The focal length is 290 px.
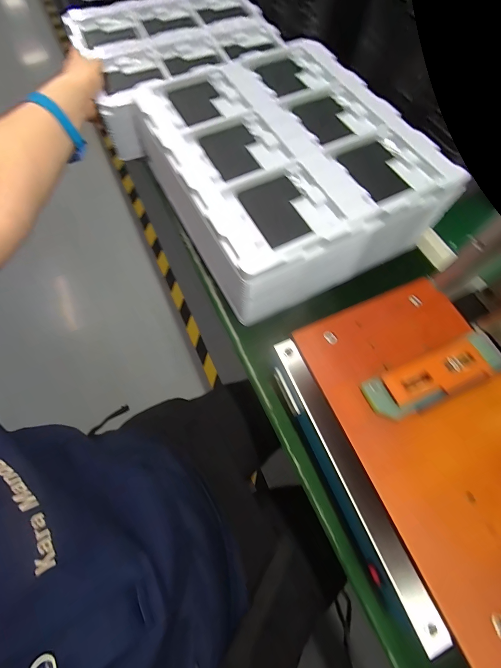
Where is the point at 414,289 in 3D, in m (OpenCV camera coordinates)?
(0.146, -0.039, 0.258)

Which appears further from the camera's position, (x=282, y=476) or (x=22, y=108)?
(x=282, y=476)

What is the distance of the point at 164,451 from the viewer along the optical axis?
15.27 inches

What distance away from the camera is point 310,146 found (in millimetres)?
337

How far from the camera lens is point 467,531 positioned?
190 mm

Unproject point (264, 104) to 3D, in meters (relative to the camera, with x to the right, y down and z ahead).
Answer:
(0.018, -0.290, 0.365)

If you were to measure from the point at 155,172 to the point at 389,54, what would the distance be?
38.1 cm

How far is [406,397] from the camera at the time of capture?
20.9 centimetres

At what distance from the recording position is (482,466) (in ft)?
0.668

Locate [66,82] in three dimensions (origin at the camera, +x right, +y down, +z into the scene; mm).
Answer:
(-235, -320, 368)

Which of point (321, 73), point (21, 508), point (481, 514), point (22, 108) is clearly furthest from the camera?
point (321, 73)

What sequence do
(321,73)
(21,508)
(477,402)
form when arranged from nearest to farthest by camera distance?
1. (21,508)
2. (477,402)
3. (321,73)

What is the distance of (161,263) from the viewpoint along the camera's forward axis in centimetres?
127.7

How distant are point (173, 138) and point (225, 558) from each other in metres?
0.513

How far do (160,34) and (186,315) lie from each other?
86.2 cm

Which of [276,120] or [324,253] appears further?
[276,120]

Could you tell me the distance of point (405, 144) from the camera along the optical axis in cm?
34.8

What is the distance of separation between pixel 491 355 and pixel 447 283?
67mm

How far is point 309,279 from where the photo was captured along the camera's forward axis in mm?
335

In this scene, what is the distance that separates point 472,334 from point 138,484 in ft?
1.086

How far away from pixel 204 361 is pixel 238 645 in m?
0.832

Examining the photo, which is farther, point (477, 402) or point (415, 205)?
point (415, 205)

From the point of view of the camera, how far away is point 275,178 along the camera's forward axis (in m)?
0.318
